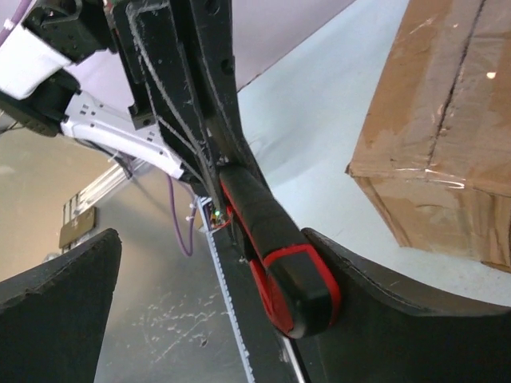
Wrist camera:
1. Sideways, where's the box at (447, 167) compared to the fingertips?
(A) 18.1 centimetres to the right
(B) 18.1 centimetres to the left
A
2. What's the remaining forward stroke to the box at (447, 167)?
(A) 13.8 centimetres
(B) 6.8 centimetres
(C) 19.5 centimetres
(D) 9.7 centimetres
D
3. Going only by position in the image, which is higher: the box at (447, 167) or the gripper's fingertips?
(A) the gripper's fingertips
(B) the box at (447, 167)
B
